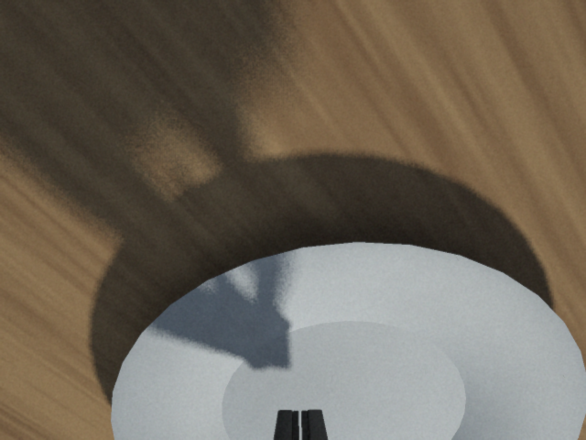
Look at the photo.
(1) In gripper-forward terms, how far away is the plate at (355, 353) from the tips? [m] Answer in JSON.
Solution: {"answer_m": 0.017}
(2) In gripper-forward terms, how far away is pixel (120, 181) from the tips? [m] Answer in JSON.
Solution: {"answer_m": 0.024}
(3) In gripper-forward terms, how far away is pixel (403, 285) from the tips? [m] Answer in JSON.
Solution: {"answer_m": 0.011}
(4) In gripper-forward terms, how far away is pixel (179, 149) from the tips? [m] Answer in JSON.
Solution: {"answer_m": 0.024}
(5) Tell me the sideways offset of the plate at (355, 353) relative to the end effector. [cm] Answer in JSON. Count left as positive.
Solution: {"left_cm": -1.8}
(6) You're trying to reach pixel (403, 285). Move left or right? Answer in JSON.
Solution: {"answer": "right"}
